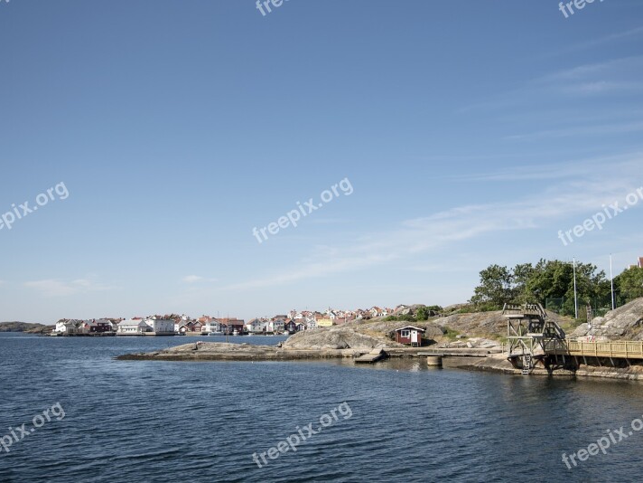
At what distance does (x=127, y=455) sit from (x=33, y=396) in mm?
33147

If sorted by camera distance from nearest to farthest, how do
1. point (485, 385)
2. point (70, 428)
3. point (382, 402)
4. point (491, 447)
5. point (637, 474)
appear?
1. point (637, 474)
2. point (491, 447)
3. point (70, 428)
4. point (382, 402)
5. point (485, 385)

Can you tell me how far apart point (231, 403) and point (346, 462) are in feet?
77.7

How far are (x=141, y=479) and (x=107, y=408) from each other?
25011 mm

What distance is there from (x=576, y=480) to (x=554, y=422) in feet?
47.0

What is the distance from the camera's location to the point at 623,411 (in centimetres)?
4353

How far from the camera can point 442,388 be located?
198 feet

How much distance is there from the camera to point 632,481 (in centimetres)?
2736

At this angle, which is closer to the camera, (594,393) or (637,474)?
(637,474)

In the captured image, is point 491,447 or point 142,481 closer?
point 142,481

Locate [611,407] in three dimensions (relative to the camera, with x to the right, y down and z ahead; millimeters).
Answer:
(26081, 14897, 45500)

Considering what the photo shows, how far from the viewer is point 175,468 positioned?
3103 cm

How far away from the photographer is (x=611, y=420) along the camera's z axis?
133 feet

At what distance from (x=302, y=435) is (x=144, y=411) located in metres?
18.4

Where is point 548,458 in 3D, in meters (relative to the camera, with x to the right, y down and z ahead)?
(14.36, 13.68, 32.06)

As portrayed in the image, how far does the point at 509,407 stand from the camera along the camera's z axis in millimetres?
48057

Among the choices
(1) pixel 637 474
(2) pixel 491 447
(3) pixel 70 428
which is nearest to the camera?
(1) pixel 637 474

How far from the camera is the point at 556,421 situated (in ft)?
136

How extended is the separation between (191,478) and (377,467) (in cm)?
1090

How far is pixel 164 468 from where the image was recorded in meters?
30.9

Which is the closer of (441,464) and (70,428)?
(441,464)

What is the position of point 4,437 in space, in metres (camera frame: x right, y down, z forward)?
(-24.23, 14.98, 39.29)

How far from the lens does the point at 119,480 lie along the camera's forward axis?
94.6 ft
